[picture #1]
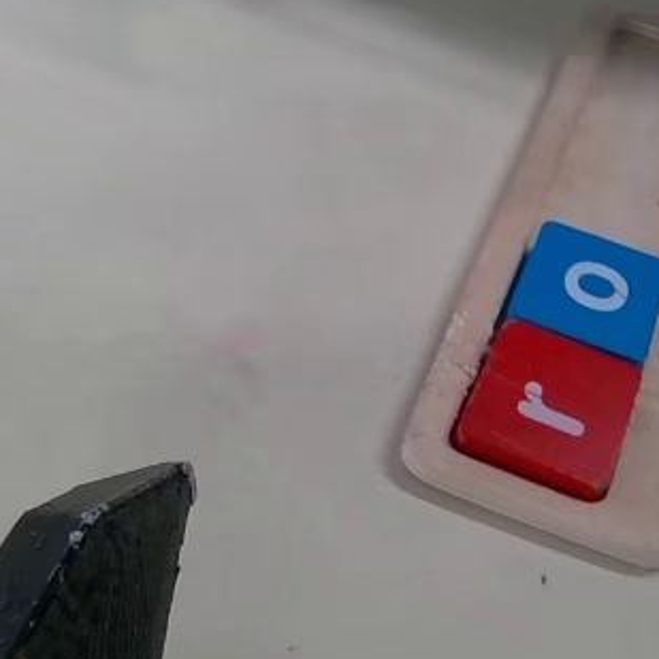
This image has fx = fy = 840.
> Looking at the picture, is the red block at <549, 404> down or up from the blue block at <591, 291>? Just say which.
Down
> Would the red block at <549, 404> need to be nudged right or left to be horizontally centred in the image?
Left
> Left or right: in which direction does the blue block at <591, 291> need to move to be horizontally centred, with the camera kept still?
Left
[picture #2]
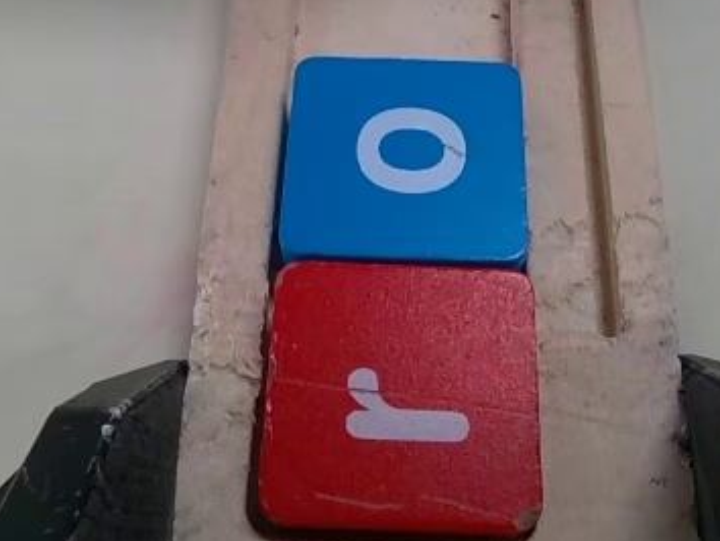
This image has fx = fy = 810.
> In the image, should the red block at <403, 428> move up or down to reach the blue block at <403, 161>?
Up
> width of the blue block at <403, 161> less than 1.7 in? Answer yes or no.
Yes
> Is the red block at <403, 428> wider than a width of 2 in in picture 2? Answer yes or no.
No
